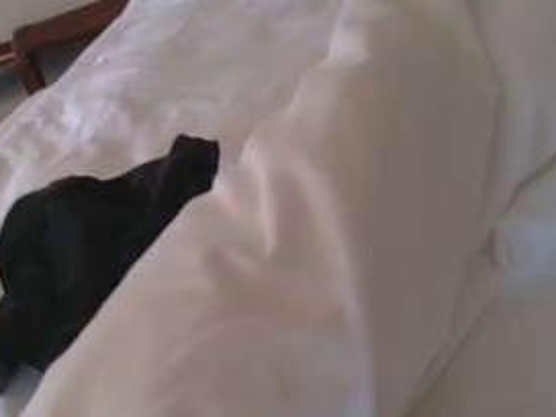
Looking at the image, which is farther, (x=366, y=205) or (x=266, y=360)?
(x=366, y=205)

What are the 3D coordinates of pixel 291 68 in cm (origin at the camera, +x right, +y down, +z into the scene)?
(1.5, -17.1, 101.4)

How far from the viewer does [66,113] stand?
1250 mm

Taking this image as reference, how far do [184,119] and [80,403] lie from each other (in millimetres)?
772

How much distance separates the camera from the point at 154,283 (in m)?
0.318

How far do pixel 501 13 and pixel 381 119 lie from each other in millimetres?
134

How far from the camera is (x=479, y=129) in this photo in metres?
0.426

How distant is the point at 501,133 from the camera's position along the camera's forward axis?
0.444 meters

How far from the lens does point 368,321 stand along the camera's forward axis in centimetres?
28.9

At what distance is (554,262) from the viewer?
16.51 inches

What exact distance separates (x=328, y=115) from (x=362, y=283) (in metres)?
0.101

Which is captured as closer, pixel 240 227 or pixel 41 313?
pixel 240 227

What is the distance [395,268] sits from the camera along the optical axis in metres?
0.326

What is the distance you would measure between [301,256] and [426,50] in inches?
7.17

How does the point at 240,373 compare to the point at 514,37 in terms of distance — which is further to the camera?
the point at 514,37

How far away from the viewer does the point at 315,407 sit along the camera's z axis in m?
0.263

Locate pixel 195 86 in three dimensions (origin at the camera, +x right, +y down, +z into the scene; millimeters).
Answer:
(-114, -163, 1102)

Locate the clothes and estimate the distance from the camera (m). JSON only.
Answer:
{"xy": [84, 252], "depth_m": 0.706}
